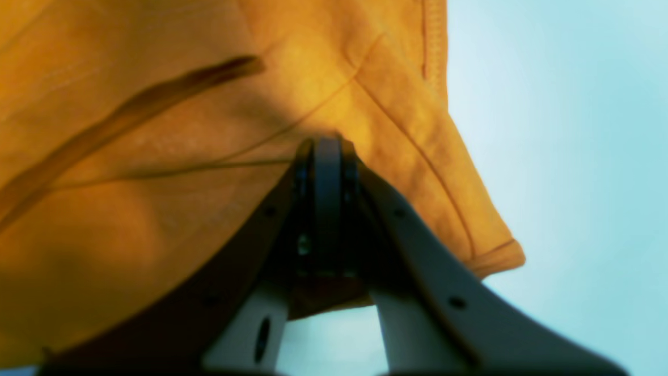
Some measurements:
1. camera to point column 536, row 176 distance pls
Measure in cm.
about 15.2 centimetres
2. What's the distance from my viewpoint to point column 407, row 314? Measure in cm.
about 6.8 centimetres
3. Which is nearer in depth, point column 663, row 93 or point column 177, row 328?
point column 177, row 328
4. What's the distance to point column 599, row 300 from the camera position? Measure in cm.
about 17.2 centimetres
